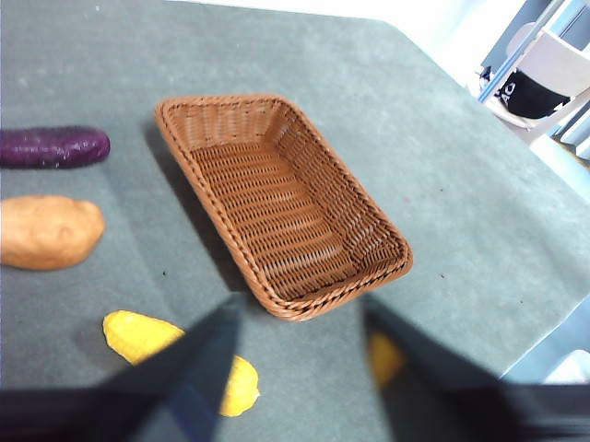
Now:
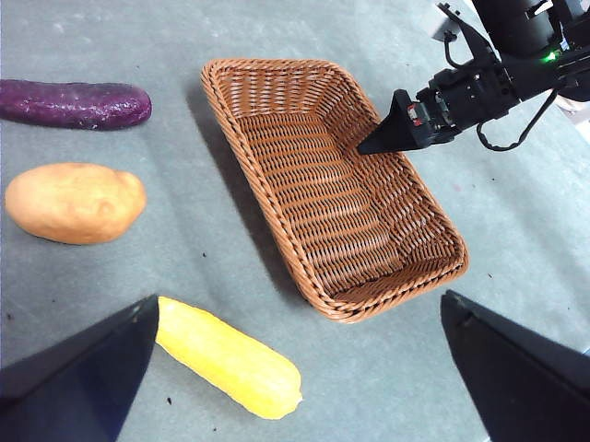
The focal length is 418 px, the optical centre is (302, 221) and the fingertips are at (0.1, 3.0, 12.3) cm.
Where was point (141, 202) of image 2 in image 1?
[99, 226]
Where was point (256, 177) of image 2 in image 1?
[208, 197]
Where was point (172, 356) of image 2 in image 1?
[130, 363]
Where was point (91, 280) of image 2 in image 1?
[56, 302]
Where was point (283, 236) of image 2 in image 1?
[234, 247]
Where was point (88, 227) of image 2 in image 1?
[50, 252]
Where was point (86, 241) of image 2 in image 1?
[49, 266]
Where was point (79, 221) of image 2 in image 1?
[41, 246]
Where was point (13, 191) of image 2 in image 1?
out of view
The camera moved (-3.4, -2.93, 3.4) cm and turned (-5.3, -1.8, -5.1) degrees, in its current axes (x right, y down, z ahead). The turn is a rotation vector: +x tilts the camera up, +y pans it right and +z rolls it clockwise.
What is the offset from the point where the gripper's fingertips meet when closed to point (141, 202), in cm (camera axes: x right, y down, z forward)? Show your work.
Same point in image 1: (99, 226)
Lens distortion: small
Without the rotation = (99, 226) rotated by (5.3, 1.8, 5.1) degrees = (116, 170)
Disparity in y = 170 - 202 = -32 px
Pixels from centre = 170 - 221 = -51 px
Depth = (focal length * move down - pixels from centre * move ahead) / disparity = (418 * (-2.93) - (-51) * 3.4) / (-32) = (-1224.74 - (-173.4)) / (-32) = -1051.34 / (-32) = 32.9 cm
Right of the camera = (x - centre x) * depth / focal length = (141 - 302) * 32.9 / 418 = -12.7 cm
Down from the camera = (y - centre y) * depth / focal length = (202 - 221) * 32.9 / 418 = -1.5 cm
From the fingertips = (right, down, depth) - fingertips = (-12.7, -1.5, 32.9) - (0.1, 3.0, 12.3) = (-12.8, -4.5, 20.6) cm
Would closing now pinch that exact spot? no
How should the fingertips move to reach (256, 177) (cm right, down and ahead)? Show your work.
Same point in image 1: (208, 197)
Lens distortion: small
Without the rotation = (208, 197) rotated by (5.3, 1.8, 5.1) degrees = (225, 150)
Disparity in x = 225 - 256 = -31 px
Pixels from centre = 225 - 302 = -77 px
Depth = (focal length * move right - pixels from centre * move ahead) / disparity = (418 * (-3.4) - (-77) * 3.4) / (-31) = (-1421.2 - (-261.8)) / (-31) = -1159.4 / (-31) = 37.4 cm
Right of the camera = (x - centre x) * depth / focal length = (256 - 302) * 37.4 / 418 = -4.1 cm
Down from the camera = (y - centre y) * depth / focal length = (177 - 221) * 37.4 / 418 = -3.9 cm
From the fingertips = (right, down, depth) - fingertips = (-4.1, -3.9, 37.4) - (0.1, 3.0, 12.3) = (-4.2, -6.9, 25.1) cm
Would closing now pinch that exact spot? no
